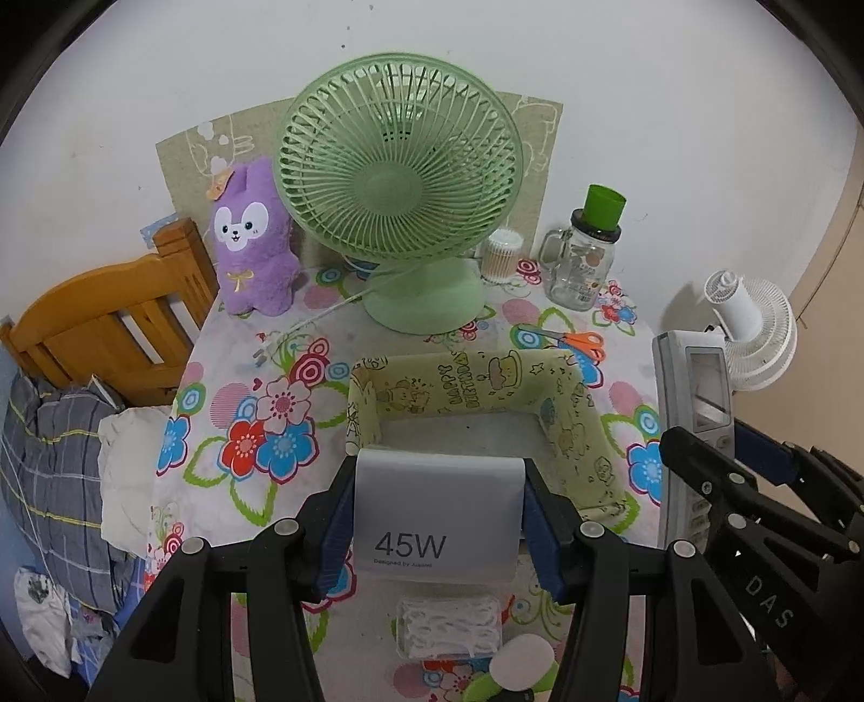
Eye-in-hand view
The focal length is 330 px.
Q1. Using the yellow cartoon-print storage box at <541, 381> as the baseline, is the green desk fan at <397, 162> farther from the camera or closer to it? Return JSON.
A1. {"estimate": "closer"}

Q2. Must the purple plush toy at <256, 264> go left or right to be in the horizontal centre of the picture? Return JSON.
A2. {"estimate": "right"}

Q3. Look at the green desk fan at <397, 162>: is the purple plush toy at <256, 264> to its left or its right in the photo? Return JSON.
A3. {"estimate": "left"}

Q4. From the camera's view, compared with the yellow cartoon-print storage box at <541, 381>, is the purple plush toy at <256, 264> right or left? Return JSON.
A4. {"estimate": "left"}

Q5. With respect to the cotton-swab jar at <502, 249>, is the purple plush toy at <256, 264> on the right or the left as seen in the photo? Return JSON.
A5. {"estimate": "left"}

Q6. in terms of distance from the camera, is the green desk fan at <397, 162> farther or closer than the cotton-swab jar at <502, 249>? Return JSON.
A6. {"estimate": "closer"}

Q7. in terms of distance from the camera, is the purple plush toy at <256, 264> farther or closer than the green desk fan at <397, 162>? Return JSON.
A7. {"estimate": "farther"}

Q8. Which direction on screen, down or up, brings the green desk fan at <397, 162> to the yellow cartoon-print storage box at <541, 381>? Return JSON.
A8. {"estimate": "down"}

